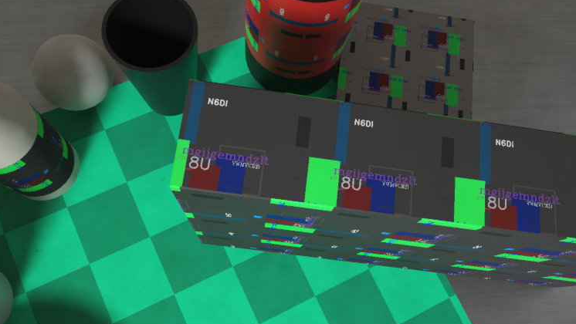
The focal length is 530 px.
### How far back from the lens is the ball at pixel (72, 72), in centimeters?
41.7

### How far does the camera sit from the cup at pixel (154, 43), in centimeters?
44.2

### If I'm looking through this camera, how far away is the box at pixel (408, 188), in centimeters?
25.7

